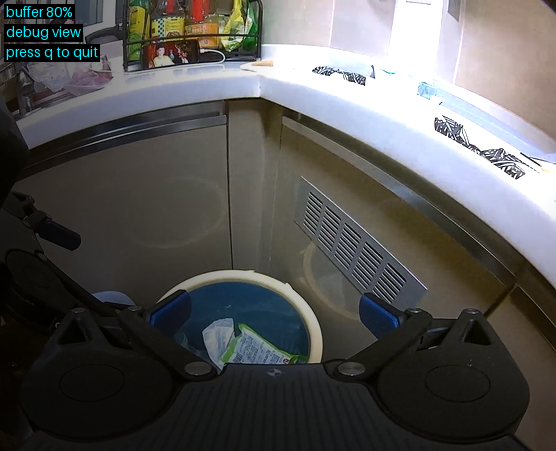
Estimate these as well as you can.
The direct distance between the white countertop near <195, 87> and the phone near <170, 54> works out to 41.7 centimetres.
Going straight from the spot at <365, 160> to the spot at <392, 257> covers 10.9 centimetres.
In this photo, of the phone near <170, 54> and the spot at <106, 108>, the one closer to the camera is the spot at <106, 108>.
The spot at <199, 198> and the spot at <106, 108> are 21.4 centimetres apart.
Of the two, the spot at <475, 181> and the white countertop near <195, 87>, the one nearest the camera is the spot at <475, 181>.
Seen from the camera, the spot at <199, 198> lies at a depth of 41.1 centimetres.
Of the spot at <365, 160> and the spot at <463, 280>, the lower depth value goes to the spot at <463, 280>.
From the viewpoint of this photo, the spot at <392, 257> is 26.5 centimetres away.
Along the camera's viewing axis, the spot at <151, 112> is 28.1 centimetres out.
